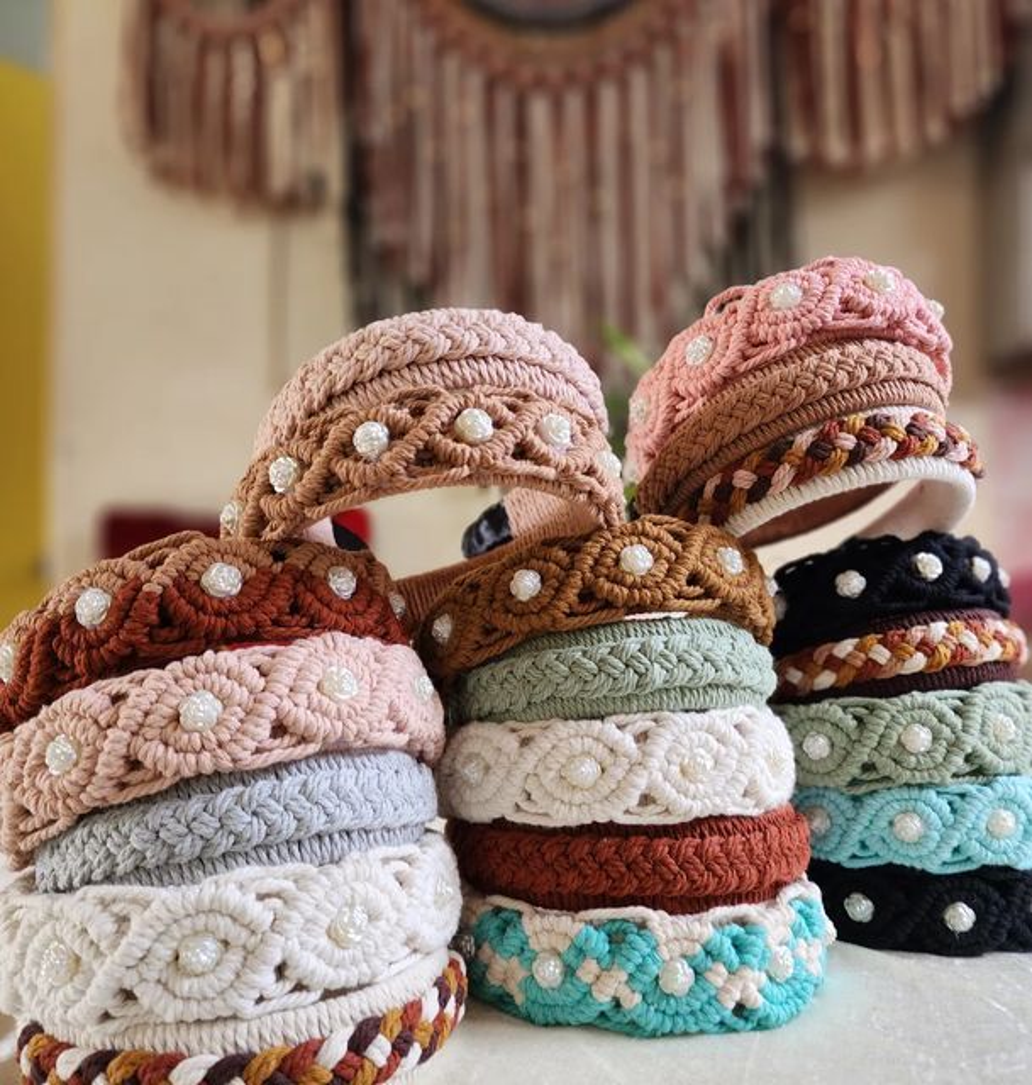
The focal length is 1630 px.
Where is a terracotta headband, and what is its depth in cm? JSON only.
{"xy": [436, 431], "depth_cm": 54.2}
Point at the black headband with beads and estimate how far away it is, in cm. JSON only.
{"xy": [883, 585], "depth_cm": 64.4}
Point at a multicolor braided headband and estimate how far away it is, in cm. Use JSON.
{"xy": [280, 1060], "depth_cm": 51.2}
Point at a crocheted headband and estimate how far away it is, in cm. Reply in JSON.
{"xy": [246, 823], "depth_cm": 51.9}
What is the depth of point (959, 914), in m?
0.632
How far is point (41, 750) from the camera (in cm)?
52.7
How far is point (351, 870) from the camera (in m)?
0.531
